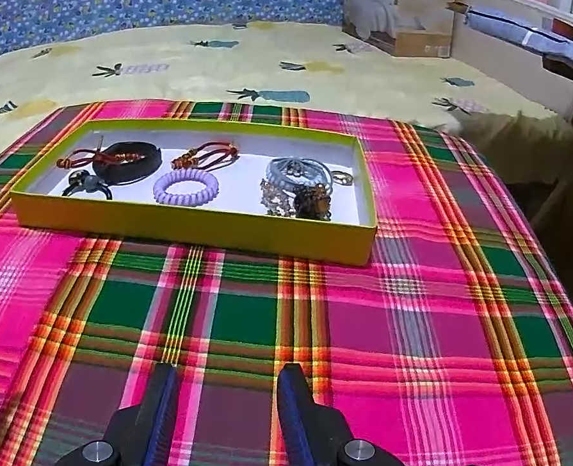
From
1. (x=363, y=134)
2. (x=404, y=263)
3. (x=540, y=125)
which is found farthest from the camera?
(x=540, y=125)

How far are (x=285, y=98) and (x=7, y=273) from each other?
0.64 m

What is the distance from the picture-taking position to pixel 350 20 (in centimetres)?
150.5

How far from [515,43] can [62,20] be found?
141.1cm

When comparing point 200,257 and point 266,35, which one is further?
point 266,35

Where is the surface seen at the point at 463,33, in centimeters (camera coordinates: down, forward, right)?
(-79.8, 130.9, 72.6)

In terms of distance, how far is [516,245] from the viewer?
317mm

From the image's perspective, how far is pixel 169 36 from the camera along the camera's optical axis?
1.23 meters

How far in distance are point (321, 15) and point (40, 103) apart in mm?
1256

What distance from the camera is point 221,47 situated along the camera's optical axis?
1147 mm

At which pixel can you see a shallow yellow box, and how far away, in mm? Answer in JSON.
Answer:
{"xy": [189, 232], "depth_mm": 261}

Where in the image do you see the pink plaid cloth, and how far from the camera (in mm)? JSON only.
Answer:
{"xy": [407, 334], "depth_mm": 228}

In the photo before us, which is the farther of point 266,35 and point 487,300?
point 266,35

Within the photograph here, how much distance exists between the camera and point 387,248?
0.29 meters

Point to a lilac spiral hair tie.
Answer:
(186, 188)

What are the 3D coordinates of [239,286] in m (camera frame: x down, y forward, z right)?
(0.033, 0.244, -0.030)

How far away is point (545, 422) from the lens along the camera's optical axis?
0.594 feet

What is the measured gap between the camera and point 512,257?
301 millimetres

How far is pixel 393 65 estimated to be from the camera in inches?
46.35

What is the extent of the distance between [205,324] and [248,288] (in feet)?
0.13
